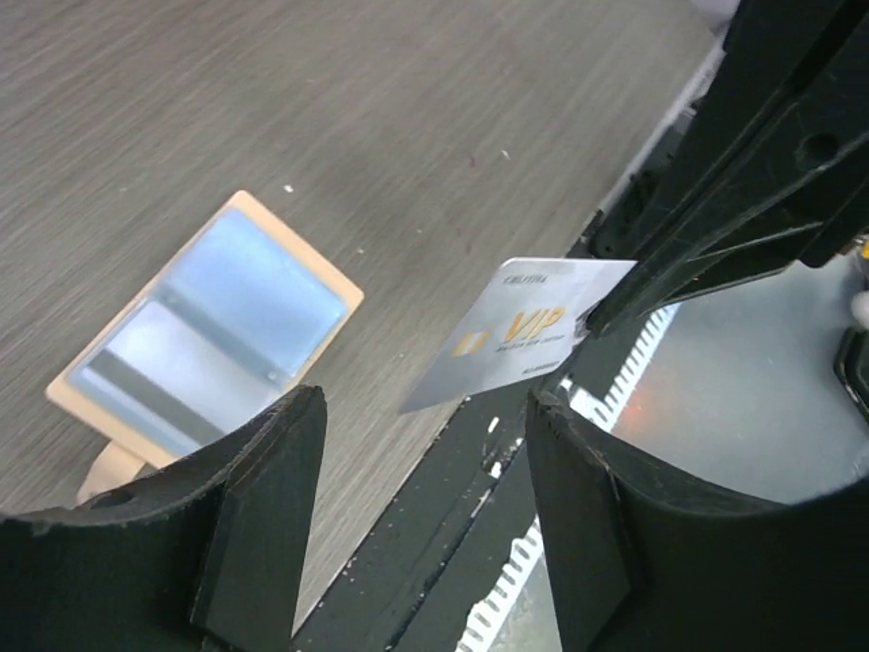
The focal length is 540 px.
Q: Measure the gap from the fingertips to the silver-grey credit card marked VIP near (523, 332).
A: 3.3 cm
